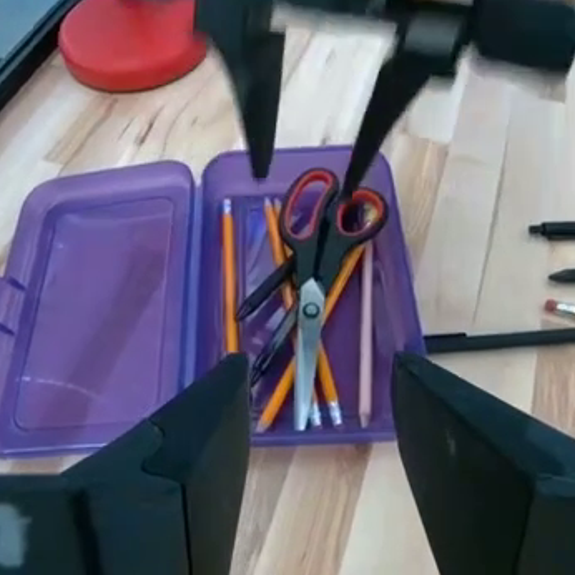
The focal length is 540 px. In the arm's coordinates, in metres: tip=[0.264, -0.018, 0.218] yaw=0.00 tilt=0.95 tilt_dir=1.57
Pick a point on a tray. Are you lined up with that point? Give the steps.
Tray: at (406, 311)
Where the gripper would land, going straight down: (295, 548)
Gap right in the image ≈ 0.075 m
Gap up in the image ≈ 0.137 m
Image right, in the arm's axes = (cos(yaw), sin(yaw)) = (cos(0.00), sin(0.00)) = (1.000, 0.000)
Image up, in the arm's axes = (-sin(yaw), cos(yaw)) = (0.000, 1.000)
Move = gap right · image right + gap up · image up = 0.075 · (1.000, 0.000) + 0.137 · (0.000, 1.000) = (0.075, 0.137) m
New position = tip + move = (0.264, -0.018) + (0.075, 0.137) = (0.339, 0.119) m
Length of the move = √(0.075² + 0.137²) = 0.156 m
Lined up (within 0.02 m)? 0.156 ≥ 0.02, so no
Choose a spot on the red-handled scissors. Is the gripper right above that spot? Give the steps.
Red-handled scissors: at (314, 261)
Where the gripper would land, going straight down: (295, 548)
Gap right in the image ≈ 0.016 m
Gap up in the image ≈ 0.173 m
Image right, in the arm's axes = (cos(yaw), sin(yaw)) = (cos(0.00), sin(0.00)) = (1.000, 0.000)
Image up, in the arm's axes = (-sin(yaw), cos(yaw)) = (0.000, 1.000)
Move = gap right · image right + gap up · image up = 0.016 · (1.000, 0.000) + 0.173 · (0.000, 1.000) = (0.016, 0.173) m
New position = tip + move = (0.264, -0.018) + (0.016, 0.173) = (0.280, 0.155) m
Length of the move = √(0.016² + 0.173²) = 0.174 m
Lined up (within 0.02 m)? 0.174 ≥ 0.02, so no
